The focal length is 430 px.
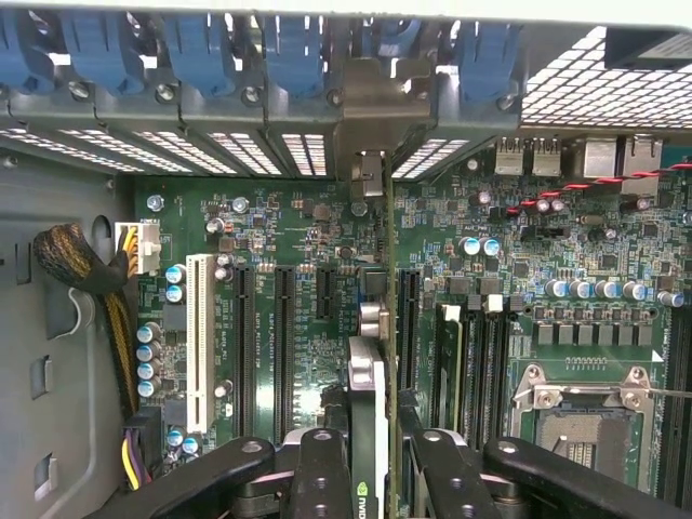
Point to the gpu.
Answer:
[369,389]

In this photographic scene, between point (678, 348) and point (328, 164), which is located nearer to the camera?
point (328, 164)

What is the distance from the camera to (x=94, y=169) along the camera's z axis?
6.97 inches

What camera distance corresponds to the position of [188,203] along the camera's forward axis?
209 millimetres

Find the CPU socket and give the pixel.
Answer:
[584, 402]

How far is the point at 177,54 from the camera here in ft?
0.28

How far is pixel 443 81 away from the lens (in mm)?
102

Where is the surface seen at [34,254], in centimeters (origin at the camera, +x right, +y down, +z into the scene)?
(-11.0, -0.4, 14.9)

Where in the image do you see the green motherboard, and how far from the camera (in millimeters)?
(293,227), 212 millimeters

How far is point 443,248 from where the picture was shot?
214 mm

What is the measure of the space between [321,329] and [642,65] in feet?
0.54

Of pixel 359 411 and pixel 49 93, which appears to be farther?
pixel 359 411

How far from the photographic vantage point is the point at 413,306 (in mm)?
212

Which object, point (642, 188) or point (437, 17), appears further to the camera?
point (642, 188)

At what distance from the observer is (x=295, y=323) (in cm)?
21.5

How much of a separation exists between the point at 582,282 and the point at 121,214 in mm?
231

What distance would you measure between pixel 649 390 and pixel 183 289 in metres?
0.24

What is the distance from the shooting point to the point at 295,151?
14.0 cm

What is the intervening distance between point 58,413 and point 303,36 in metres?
0.17

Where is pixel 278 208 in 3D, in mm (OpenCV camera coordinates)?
(-33, -28, 211)
